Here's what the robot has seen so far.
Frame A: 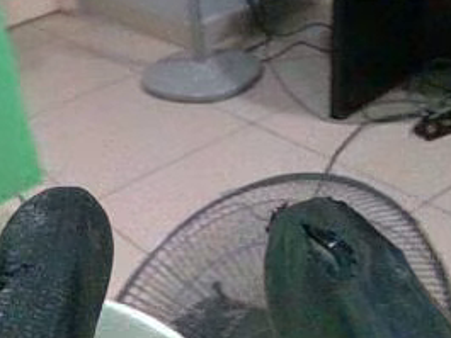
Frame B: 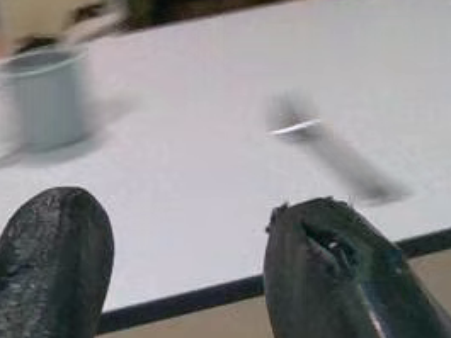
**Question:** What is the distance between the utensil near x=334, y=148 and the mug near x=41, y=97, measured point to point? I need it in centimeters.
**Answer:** 24.6

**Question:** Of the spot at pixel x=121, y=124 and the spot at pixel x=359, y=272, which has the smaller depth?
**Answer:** spot at pixel x=359, y=272

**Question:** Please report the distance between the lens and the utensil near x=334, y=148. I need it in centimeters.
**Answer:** 53.0

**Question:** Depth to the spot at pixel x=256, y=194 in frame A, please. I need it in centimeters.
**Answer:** 69.0

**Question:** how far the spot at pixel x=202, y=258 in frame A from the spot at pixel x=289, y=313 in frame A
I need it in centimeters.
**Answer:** 60.8

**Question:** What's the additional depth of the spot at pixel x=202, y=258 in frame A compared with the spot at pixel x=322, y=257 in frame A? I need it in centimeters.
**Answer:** 61.2

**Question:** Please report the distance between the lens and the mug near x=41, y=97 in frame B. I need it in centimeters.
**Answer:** 58.2

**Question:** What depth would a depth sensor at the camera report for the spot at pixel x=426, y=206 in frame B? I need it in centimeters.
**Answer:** 44.3

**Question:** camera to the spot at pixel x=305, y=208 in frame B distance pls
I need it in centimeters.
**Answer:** 9.2

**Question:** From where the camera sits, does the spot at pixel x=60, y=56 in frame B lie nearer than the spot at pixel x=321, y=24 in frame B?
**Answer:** yes

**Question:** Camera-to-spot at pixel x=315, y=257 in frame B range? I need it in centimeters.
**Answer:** 8.2

